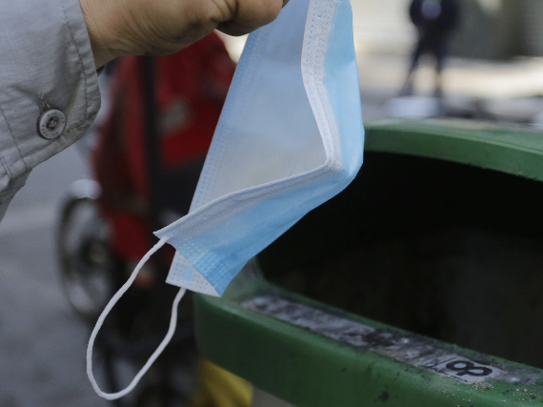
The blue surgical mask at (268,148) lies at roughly 20 inches from the camera.
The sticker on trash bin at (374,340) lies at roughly 21 inches from the camera.
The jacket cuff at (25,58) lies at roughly 18 inches from the camera.
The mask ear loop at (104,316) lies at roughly 18 inches from the camera.
